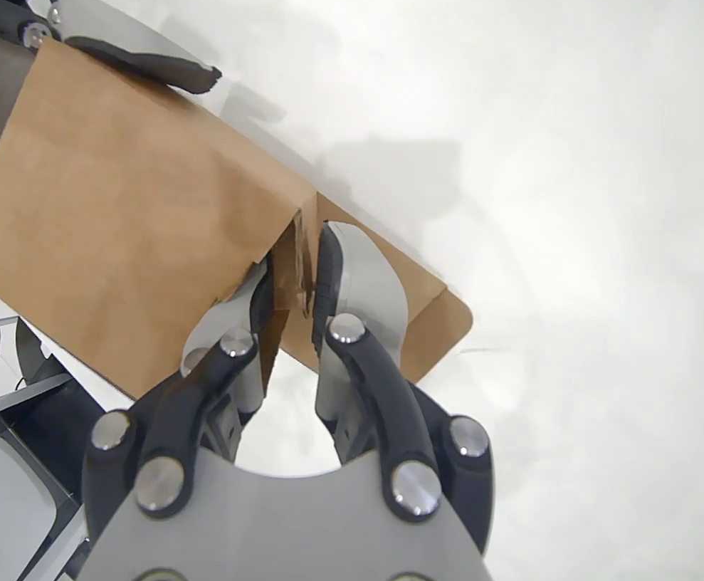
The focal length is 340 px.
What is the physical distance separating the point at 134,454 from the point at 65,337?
0.06m

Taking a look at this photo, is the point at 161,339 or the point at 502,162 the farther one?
the point at 502,162

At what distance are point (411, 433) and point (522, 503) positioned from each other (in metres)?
0.24

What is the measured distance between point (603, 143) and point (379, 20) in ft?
0.39

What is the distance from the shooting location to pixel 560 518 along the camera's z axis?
25.0 centimetres

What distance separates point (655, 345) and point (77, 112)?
0.27 m

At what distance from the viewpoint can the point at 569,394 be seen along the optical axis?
0.690 ft

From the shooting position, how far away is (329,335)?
0.08m

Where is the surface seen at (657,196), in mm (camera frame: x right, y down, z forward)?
(140, -43, 161)

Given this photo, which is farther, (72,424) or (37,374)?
(37,374)

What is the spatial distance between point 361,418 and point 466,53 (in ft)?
0.53

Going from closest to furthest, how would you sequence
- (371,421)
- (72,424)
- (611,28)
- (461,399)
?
(371,421), (611,28), (461,399), (72,424)

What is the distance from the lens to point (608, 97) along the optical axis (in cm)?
14.7

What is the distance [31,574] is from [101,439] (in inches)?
17.70

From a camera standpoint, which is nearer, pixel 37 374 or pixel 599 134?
pixel 599 134

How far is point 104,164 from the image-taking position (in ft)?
0.27

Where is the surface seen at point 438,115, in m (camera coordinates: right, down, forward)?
(0.042, -0.084, 0.160)

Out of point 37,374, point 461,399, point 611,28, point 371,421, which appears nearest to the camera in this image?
point 371,421

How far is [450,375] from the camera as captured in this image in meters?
0.22

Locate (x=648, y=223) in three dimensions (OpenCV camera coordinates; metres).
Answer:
(0.139, -0.031, 0.167)

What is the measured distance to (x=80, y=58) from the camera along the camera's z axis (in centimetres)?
7.2

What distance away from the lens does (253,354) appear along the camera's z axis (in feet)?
0.26

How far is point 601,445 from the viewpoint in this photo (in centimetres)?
22.1
